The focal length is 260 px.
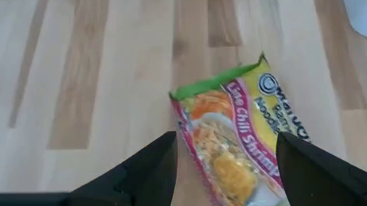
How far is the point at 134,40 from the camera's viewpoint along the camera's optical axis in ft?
1.06

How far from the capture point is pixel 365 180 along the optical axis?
0.203 feet

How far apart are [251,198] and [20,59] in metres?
0.32

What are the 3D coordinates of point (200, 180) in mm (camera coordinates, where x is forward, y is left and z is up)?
(251, -18, -75)

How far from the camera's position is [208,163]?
0.22 meters

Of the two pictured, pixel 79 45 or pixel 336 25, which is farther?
pixel 79 45

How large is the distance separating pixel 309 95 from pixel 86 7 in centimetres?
30.4

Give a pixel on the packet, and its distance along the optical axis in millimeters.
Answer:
[237, 146], 217 millimeters

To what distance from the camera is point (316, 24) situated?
29.1 cm

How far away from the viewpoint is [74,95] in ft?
1.01

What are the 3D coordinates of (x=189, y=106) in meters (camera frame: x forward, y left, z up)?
(0.240, -0.006, -0.004)

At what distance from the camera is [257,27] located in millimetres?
303

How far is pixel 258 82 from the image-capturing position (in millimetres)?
241

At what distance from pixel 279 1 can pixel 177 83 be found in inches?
6.53

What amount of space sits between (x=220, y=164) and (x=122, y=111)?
132 millimetres

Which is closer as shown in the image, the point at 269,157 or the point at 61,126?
the point at 269,157

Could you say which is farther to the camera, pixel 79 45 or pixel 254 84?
pixel 79 45

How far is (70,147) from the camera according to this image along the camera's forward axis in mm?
287
